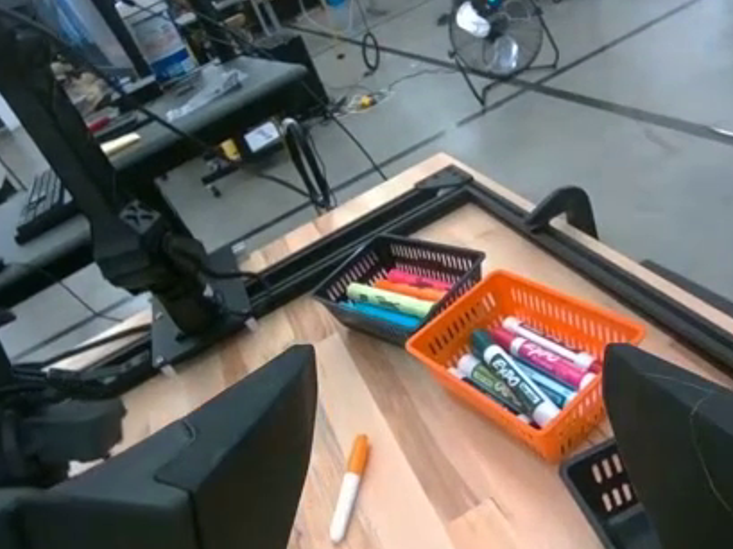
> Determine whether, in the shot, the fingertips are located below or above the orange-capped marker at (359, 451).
The fingertips appear above the orange-capped marker at (359, 451) in the shot.
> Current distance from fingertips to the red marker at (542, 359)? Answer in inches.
The gap is 14.2 in.
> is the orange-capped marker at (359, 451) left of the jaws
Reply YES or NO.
YES.
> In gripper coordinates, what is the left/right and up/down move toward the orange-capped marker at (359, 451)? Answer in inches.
Move 1.8 in to the left and 9.8 in down.
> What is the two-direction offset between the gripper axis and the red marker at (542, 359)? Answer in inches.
The alignment correction needed for the red marker at (542, 359) in the gripper's own frame is 3.8 in to the right and 6.9 in down.
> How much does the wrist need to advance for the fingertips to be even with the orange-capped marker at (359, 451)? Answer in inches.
11.2 in in the pointing direction.
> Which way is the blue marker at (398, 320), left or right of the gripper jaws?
The answer is left.
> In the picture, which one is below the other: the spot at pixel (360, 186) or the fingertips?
In the picture, the fingertips are below the spot at pixel (360, 186).
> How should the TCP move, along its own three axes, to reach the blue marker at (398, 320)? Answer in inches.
Using the gripper's own axes, the move from the fingertips to the blue marker at (398, 320) is 0.6 in to the left, 7.3 in down and 15.5 in forward.
